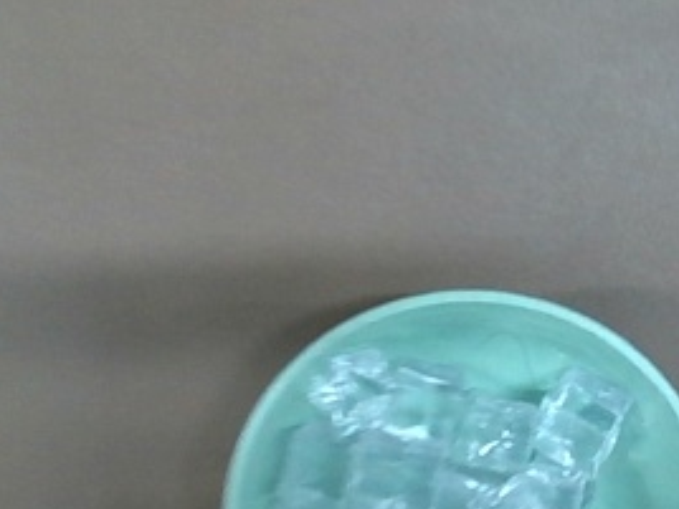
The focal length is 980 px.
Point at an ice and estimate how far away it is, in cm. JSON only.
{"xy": [581, 411], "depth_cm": 29.4}
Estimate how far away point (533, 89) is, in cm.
29.8
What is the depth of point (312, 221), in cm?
30.7
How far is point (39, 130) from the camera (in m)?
0.306
